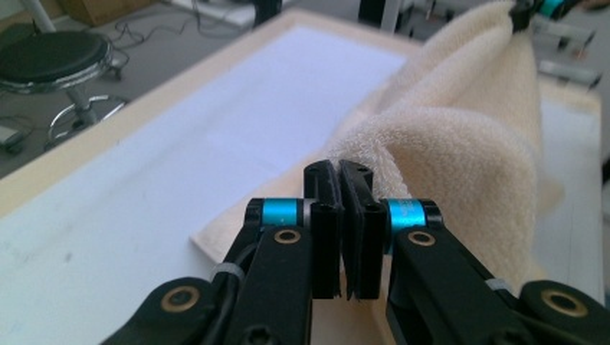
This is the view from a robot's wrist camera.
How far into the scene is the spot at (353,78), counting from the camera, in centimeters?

48.0

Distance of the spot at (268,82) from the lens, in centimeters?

46.9

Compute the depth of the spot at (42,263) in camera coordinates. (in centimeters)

26.9

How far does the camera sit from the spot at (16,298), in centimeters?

25.0

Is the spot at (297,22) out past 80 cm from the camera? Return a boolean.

false

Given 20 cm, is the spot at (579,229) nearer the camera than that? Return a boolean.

false

